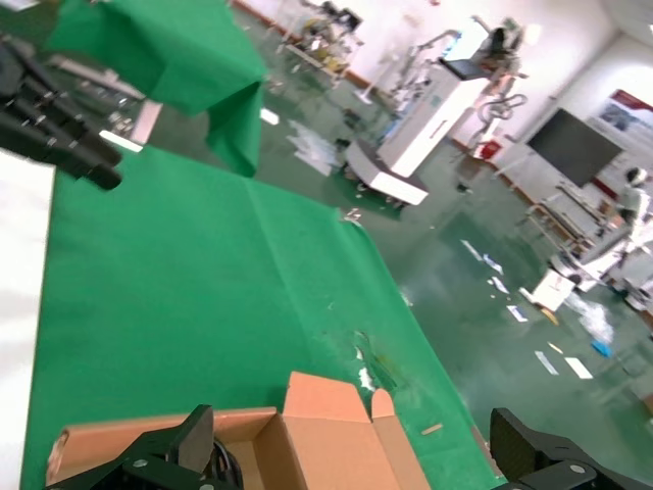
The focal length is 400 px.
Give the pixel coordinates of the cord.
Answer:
[222,469]

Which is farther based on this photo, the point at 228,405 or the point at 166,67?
the point at 166,67

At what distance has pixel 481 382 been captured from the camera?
86.81 inches

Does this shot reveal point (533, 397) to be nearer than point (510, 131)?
Yes

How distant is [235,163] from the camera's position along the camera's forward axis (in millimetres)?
1455

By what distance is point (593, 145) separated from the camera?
5663 mm

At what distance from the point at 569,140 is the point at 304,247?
21.397ft

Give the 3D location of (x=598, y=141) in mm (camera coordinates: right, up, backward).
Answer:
(3843, 1516, -5634)

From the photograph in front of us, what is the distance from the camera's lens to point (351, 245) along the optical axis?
0.82m

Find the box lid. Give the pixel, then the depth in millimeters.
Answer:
[337,430], 434 millimeters

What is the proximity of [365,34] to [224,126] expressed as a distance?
15.590ft

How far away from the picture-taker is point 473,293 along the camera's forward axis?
3064 mm

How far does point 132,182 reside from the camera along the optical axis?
1.871 feet

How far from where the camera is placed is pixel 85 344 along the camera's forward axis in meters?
0.37

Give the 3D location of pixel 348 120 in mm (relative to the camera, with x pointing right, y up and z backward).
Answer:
(223, 1428, -4502)

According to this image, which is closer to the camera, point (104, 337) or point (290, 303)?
point (104, 337)

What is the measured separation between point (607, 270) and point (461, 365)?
12.005 feet

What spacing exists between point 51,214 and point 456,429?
2.006 ft

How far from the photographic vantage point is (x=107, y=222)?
490mm
